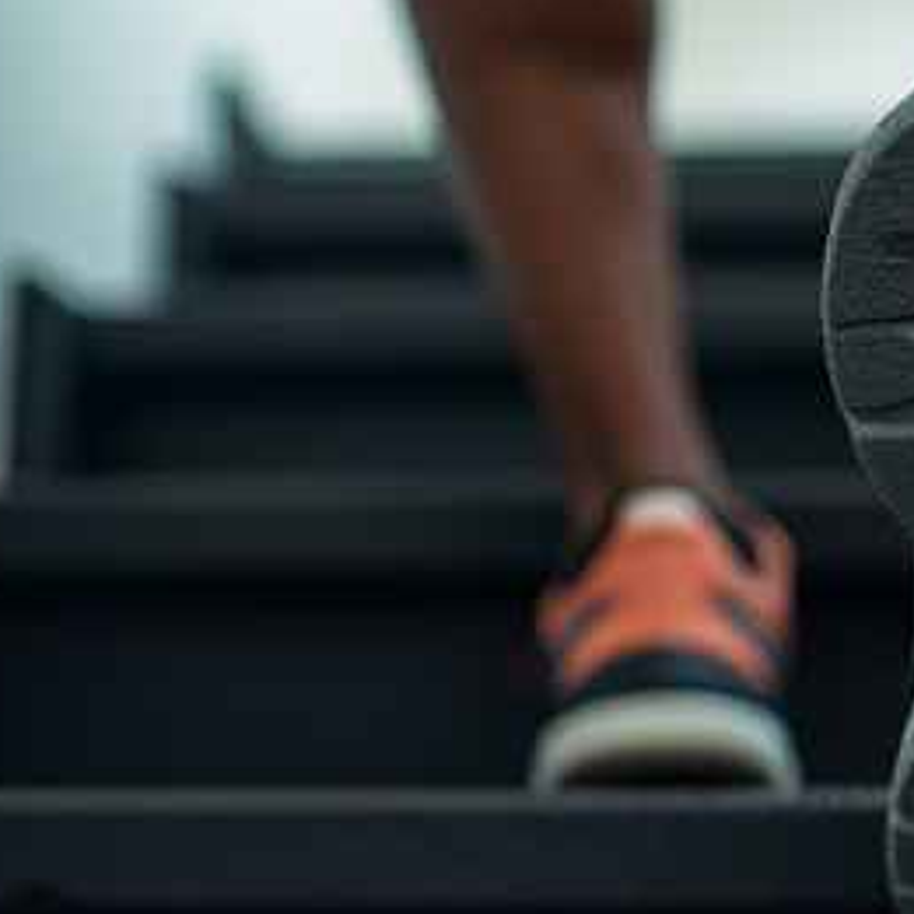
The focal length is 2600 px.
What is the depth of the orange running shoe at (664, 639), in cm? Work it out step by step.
Edge pixels: (664, 484), (664, 783)
Real size across the view ≈ 11.8 cm
Size in pixels = 783 - 484 = 299 px
Depth = focal length · real size / size in pixels = 2600 · 11.8 / 299 = 102.6 cm
